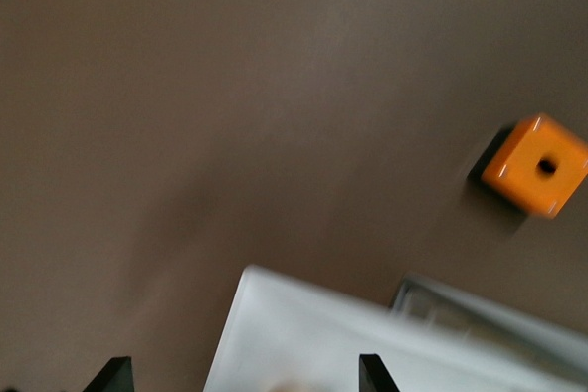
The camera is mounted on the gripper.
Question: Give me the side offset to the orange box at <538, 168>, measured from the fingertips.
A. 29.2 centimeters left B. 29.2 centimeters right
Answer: B

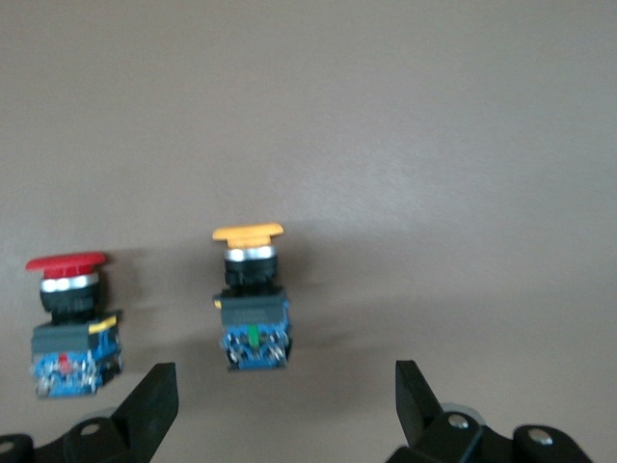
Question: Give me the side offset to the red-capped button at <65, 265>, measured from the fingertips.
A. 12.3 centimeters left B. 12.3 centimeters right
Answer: A

